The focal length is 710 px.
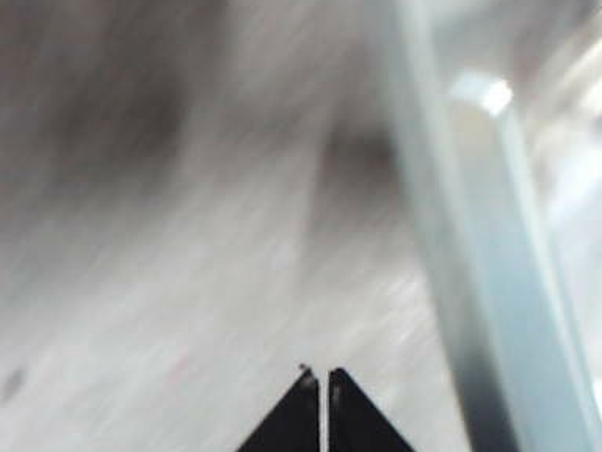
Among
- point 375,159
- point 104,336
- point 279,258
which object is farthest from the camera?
point 375,159

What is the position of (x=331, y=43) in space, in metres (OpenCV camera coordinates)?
(0.008, -0.050, 0.193)

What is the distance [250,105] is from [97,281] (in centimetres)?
5.6

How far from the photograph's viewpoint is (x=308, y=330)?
0.21m

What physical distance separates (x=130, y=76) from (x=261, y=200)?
5.2 cm

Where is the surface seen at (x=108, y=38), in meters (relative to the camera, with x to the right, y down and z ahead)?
(-0.037, -0.036, 0.138)

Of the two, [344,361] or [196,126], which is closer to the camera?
[196,126]

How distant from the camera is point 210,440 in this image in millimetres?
190

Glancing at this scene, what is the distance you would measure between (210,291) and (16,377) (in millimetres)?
51

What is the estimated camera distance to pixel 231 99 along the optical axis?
16.8 cm

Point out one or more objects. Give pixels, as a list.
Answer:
- door (502, 316)

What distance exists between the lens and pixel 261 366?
20.0cm

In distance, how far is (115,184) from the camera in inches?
5.78

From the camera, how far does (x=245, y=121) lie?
174 mm

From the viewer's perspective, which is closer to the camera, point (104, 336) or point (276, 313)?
point (104, 336)

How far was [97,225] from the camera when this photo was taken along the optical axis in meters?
0.15

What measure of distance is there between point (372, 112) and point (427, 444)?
0.16m

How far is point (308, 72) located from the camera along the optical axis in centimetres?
18.9
